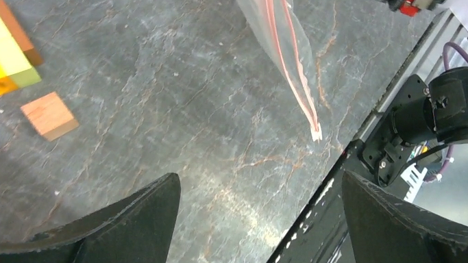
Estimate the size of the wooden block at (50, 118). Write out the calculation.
Real size ≈ 3.8 cm
Edge pixels: (38, 98), (61, 136)
Size in pixels = √((61 - 38)² + (136 - 98)²) = 44 px
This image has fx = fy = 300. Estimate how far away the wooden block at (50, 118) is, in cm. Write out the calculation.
Depth = focal length × real size / size in pixels = 300 × 3.8 / 44 = 25.9 cm
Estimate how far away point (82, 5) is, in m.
0.316
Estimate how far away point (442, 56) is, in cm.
55.0
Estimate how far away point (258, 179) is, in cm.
35.6
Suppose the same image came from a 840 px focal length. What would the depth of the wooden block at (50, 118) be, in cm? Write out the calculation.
Depth = focal length × real size / size in pixels = 840 × 3.8 / 44 = 72.5 cm
